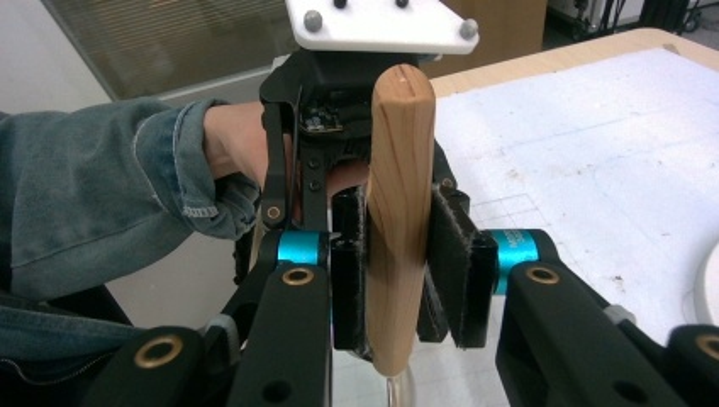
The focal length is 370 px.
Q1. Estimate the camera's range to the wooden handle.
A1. approx. 7.6 cm

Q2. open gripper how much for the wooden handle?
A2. approx. 1.4 cm

